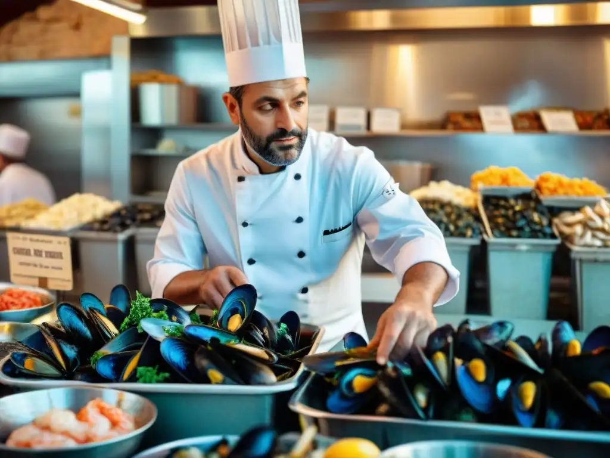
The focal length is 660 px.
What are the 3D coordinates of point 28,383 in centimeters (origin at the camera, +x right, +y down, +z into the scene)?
(-52, 29, 125)

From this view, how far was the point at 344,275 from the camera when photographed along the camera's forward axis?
2320mm

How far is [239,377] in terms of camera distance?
47.1 inches

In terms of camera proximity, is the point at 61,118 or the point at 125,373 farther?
the point at 61,118

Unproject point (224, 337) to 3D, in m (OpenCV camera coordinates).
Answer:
(-0.16, 0.21, 1.31)

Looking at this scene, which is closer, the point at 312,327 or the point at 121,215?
the point at 312,327

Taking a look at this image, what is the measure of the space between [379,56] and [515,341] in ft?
14.3

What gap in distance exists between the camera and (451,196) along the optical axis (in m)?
3.98

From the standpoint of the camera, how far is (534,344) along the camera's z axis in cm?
122

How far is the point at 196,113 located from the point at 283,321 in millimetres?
4270

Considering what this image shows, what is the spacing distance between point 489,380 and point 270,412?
1.28 feet

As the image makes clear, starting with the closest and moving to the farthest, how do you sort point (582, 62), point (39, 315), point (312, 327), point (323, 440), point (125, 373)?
point (323, 440) < point (125, 373) < point (312, 327) < point (39, 315) < point (582, 62)

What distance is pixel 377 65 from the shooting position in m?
5.27

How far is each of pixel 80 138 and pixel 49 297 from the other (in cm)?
421

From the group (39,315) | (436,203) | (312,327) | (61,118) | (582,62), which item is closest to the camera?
(312,327)

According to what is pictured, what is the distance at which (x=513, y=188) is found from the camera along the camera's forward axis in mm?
3834

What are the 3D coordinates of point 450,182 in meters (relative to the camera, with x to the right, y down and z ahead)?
(1.15, -0.37, 5.21)

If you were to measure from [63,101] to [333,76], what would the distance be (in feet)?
8.63

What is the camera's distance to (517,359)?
111 centimetres

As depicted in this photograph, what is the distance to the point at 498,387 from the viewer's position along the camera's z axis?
111cm

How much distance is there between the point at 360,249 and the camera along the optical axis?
2.43 meters

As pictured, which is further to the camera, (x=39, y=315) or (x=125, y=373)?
(x=39, y=315)

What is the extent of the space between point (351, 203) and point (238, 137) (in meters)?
0.48
